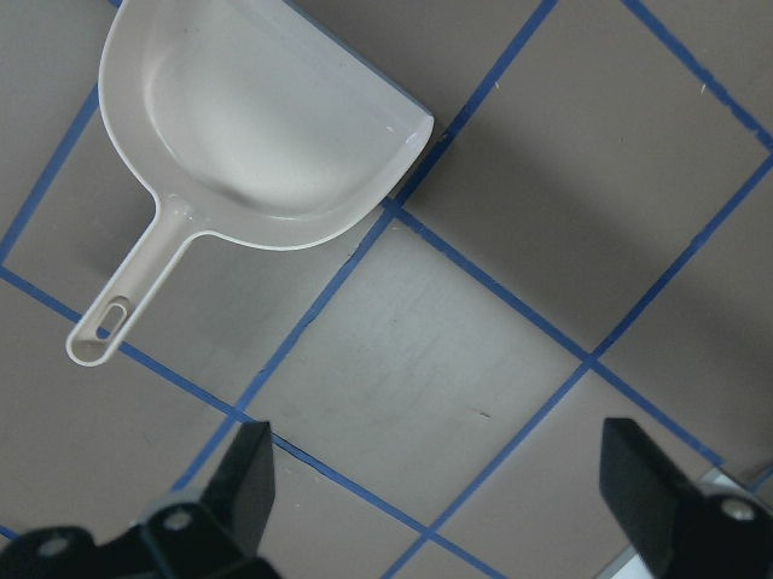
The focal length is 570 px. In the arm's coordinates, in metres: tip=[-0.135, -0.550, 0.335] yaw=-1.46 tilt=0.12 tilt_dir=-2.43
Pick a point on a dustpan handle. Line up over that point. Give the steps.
Dustpan handle: at (116, 308)
Going straight down, the gripper lands at: (391, 216)
Offset right in the picture: about -0.236 m
Offset up in the picture: about -0.069 m
Picture right, in the arm's axes = (cos(yaw), sin(yaw)) = (cos(-1.46), sin(-1.46)) = (0.111, -0.994)
Picture up, in the arm's axes = (-sin(yaw), cos(yaw)) = (0.994, 0.111)
Move = offset right * picture right + offset up * picture up = -0.236 * (0.111, -0.994) + (-0.069) * (0.994, 0.111) = (-0.095, 0.227) m
Goal = tip + move = (-0.135, -0.550) + (-0.095, 0.227) = (-0.230, -0.323) m
Distance to move = sqrt((-0.095)^2 + 0.227^2) = 0.246 m
Lined up before the move (within 0.02 m)? 0.246 >= 0.02, so no
